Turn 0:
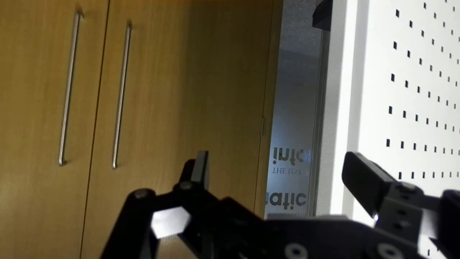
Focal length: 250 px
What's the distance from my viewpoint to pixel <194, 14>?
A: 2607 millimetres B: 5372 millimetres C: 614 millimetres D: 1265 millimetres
D

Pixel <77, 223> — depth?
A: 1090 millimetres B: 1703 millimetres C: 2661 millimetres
A

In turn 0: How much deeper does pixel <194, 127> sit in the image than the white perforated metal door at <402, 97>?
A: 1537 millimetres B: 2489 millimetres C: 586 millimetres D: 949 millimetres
D

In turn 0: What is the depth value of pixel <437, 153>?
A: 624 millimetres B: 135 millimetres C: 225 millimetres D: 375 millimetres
D

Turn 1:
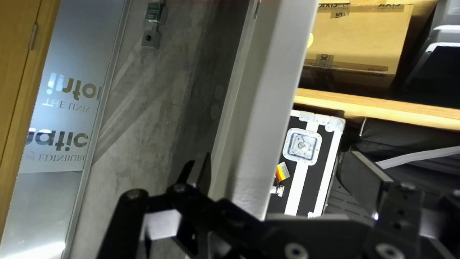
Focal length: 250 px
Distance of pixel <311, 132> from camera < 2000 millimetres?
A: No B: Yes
B

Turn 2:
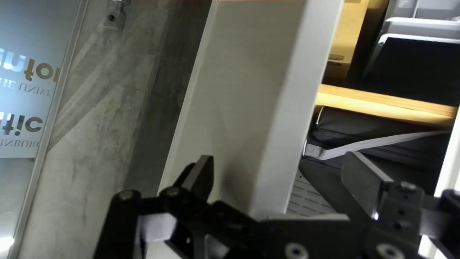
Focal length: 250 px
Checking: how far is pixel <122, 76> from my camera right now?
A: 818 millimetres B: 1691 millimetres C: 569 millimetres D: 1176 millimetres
D

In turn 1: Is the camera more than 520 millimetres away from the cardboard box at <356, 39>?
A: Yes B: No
A

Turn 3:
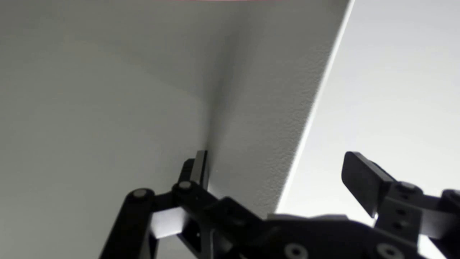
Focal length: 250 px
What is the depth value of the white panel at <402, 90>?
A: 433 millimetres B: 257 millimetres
A

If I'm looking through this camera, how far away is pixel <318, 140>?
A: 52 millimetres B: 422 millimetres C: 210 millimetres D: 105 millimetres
B

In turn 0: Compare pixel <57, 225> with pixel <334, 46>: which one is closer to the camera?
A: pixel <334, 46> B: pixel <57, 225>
A

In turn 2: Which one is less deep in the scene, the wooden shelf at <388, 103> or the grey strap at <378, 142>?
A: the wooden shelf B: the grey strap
A

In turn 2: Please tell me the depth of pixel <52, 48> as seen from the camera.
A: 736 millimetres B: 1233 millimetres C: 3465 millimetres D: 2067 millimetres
B

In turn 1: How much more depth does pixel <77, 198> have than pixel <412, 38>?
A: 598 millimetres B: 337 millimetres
A

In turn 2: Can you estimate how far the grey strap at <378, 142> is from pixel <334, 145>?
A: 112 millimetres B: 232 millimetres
A

